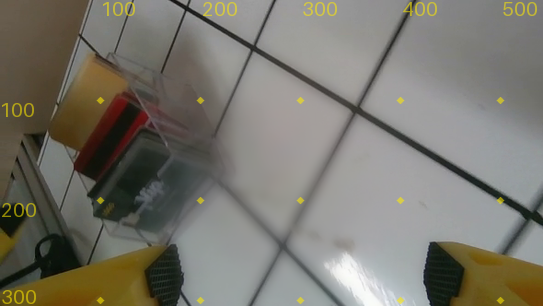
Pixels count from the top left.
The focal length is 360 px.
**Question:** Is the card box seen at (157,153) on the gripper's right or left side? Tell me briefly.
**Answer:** From what I can see, left.

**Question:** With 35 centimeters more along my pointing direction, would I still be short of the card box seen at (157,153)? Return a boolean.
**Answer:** False

